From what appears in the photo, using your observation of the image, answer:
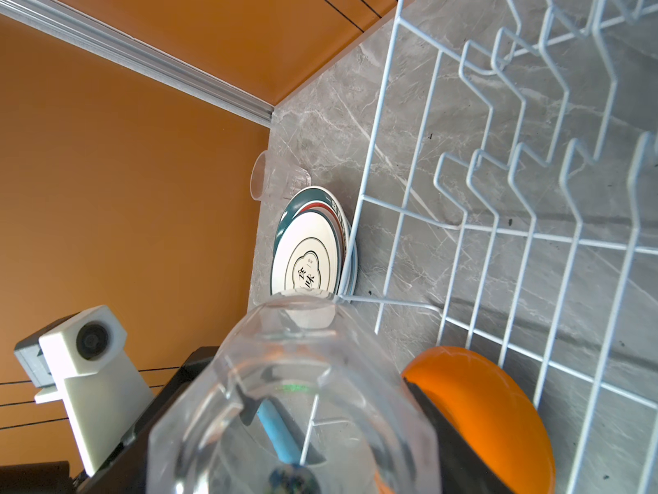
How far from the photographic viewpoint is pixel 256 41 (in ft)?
1.684

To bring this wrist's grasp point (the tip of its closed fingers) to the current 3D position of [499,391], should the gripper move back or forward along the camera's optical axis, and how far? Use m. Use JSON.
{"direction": "forward", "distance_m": 0.119}

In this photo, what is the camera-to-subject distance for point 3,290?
42.9 centimetres

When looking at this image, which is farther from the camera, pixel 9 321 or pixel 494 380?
pixel 9 321

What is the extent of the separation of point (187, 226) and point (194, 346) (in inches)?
10.61

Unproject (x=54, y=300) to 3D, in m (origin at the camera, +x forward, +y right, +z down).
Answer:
(0.474, -0.522, 0.096)

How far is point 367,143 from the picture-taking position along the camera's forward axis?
0.413 meters

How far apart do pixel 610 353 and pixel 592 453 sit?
0.065 metres

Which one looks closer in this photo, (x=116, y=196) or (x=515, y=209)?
(x=515, y=209)

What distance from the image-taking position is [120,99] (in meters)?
0.526

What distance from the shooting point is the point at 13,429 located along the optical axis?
1.459 feet

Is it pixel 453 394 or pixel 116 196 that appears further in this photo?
pixel 116 196

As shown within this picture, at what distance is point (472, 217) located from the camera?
11.37 inches

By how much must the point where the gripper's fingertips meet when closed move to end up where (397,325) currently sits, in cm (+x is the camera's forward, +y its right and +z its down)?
(24.1, 8.9, 3.8)

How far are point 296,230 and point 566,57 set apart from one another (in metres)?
0.353

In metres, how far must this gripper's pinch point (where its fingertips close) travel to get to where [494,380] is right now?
0.186

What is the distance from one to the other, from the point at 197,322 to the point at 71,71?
21.44 inches

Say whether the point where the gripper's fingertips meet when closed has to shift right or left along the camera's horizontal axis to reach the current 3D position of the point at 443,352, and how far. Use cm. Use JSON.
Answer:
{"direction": "right", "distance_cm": 10.8}

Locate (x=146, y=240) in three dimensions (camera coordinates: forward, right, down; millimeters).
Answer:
(566, -402, -13)

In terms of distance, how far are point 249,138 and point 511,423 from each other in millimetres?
719

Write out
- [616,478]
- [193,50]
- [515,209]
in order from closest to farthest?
[616,478]
[515,209]
[193,50]

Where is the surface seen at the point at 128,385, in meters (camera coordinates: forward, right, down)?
(0.175, -0.136, 0.088)

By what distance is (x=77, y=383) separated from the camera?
0.486 feet

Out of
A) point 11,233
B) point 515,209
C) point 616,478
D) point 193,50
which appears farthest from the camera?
point 193,50

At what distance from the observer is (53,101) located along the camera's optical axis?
46.0 centimetres

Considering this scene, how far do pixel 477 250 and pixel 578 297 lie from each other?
76 mm

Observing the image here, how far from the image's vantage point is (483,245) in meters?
0.277
